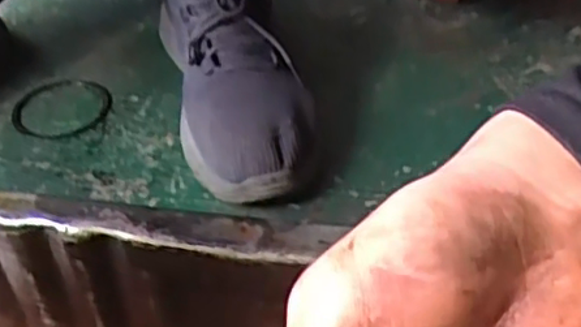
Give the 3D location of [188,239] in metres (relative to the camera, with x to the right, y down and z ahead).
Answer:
(-0.047, 0.035, 0.353)

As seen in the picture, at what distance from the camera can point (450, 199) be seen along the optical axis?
184 mm

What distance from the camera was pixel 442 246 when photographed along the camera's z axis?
174 mm

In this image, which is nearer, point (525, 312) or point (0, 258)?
point (525, 312)

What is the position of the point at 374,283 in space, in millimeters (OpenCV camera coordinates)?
(18, 26, 168)

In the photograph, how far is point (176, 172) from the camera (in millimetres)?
542

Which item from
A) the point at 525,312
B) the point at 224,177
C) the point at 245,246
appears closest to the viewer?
the point at 525,312

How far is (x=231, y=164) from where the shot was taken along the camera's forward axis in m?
0.504

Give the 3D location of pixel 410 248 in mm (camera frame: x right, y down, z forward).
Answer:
(27, 19, 173)

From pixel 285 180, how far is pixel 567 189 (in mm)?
321

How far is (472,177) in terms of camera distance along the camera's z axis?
0.635 ft

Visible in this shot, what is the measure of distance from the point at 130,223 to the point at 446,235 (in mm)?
216

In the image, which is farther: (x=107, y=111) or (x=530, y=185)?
(x=107, y=111)

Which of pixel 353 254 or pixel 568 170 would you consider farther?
pixel 568 170

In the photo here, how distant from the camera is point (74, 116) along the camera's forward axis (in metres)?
0.588

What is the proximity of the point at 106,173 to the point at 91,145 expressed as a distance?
3.6 centimetres

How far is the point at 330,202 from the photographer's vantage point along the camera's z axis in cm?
52.7

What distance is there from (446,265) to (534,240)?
0.030 metres

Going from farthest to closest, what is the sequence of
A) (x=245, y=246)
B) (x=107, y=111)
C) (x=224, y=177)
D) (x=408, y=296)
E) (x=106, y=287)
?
1. (x=107, y=111)
2. (x=224, y=177)
3. (x=106, y=287)
4. (x=245, y=246)
5. (x=408, y=296)

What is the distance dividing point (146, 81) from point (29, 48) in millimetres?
99

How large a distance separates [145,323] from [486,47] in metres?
0.401

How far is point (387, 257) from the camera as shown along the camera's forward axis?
0.171 m

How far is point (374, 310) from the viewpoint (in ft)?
0.547
